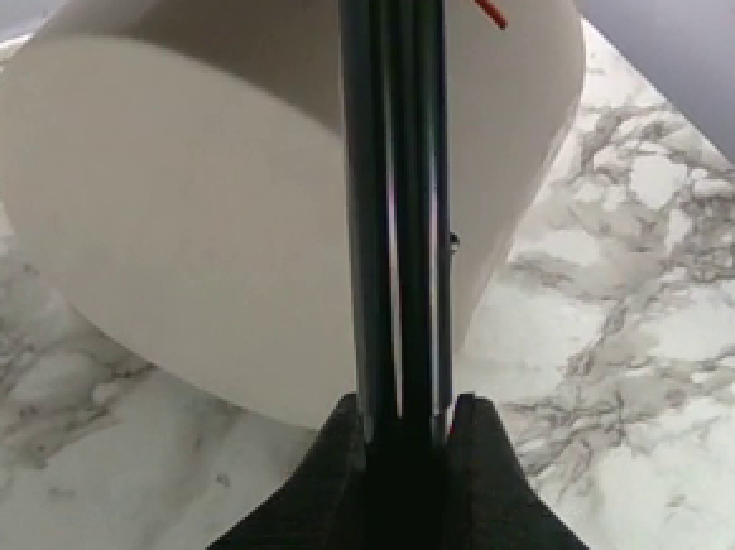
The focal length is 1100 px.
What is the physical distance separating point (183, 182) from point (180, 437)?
0.18m

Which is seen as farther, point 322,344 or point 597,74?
point 597,74

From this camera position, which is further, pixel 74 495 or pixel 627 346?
pixel 627 346

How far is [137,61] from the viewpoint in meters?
0.41

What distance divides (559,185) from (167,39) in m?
0.40

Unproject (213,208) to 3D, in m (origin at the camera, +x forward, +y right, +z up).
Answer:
(0.456, -0.062, 0.027)

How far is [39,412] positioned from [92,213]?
132mm

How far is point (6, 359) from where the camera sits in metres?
0.59

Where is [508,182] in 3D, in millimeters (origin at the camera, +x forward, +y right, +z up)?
(461, 61, 39)

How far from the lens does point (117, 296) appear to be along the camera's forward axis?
21.62 inches

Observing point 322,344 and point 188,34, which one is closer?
point 188,34

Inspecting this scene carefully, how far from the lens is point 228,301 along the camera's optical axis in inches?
19.96

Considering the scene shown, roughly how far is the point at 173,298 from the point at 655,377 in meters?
0.32

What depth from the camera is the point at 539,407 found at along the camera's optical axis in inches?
25.38

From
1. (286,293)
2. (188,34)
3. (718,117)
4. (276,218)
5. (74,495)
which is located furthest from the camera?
(718,117)

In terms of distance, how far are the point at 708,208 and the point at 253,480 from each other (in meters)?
0.39

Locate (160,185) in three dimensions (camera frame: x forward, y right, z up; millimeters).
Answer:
(460, -84, 37)

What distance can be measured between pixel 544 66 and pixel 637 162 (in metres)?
0.32

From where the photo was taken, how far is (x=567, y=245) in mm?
719

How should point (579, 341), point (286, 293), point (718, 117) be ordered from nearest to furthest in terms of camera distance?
point (286, 293)
point (579, 341)
point (718, 117)

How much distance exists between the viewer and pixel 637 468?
2.085ft

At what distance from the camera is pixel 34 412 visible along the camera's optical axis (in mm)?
575

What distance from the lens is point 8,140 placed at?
486 mm
